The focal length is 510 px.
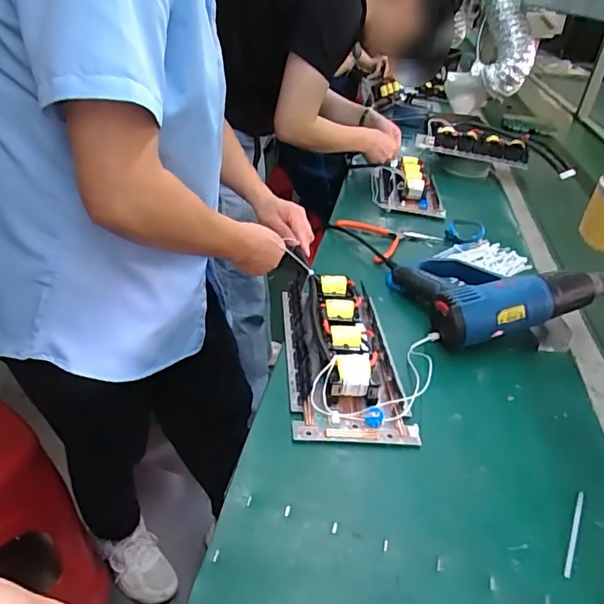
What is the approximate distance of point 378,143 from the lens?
3.853 feet

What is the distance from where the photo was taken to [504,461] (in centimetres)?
57.9

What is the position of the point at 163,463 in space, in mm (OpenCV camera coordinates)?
(-369, 426, 1368)

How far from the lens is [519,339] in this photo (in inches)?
29.76

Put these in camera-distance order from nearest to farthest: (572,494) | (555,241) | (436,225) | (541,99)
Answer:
(572,494) < (436,225) < (555,241) < (541,99)

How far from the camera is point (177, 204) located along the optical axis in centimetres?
52.1

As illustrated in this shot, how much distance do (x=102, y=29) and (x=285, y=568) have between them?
0.47 m

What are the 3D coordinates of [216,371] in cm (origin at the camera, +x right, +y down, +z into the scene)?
(-15.6, 12.5, 92.6)

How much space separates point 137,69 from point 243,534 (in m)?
0.42

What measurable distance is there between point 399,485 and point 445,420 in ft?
0.38

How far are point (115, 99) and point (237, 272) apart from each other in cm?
84.9

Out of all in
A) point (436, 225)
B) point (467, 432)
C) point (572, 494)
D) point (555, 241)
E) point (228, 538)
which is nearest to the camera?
point (228, 538)

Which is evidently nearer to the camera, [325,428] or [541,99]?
[325,428]

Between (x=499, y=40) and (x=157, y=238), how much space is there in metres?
1.68

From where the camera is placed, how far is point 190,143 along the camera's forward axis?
0.56m

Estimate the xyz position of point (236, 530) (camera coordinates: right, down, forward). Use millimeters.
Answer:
(-60, 204, 470)

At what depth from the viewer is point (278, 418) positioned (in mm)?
583

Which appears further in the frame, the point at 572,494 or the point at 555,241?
the point at 555,241

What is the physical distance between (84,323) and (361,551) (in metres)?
0.40

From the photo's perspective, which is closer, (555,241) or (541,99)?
(555,241)

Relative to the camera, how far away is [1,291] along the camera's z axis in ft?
1.92

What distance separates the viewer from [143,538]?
1.12 meters

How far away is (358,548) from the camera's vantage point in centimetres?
47.6
